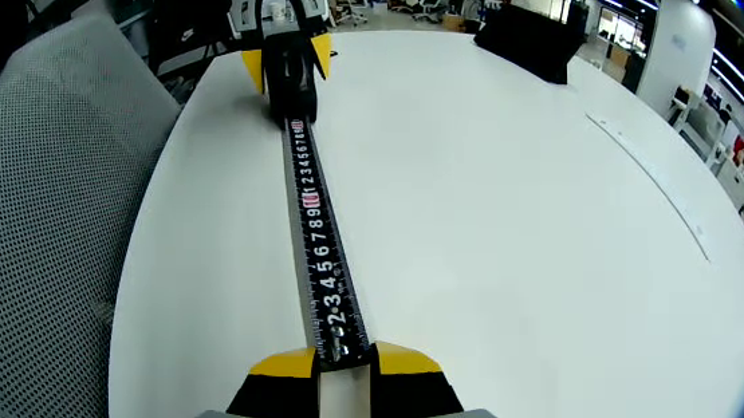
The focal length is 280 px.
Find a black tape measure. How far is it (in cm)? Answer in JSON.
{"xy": [342, 343], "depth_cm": 11.6}
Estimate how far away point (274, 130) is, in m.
0.268
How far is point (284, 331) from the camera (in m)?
0.136
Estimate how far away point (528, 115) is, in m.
0.282
